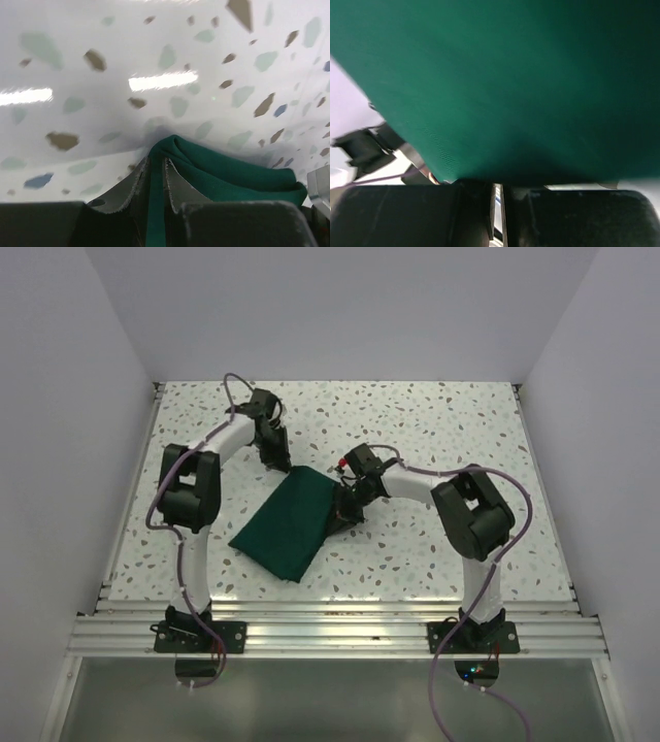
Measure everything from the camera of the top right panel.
How far is the point at [557, 215] from where the picture was taken in millimetres? Number only. 31
If I drew a straight line from the point at [600, 193] to the point at [365, 159], how long would it be in millimetres? Number only. 426
I'd like the distance from the camera to the point at [343, 150]. Answer in millimetres. Number only. 354
From this vantage point, how far off is the point at [600, 193] in millimetres? Number only. 33
Depth estimate for the point at [409, 191], please. Answer in millimetres. Number only. 34
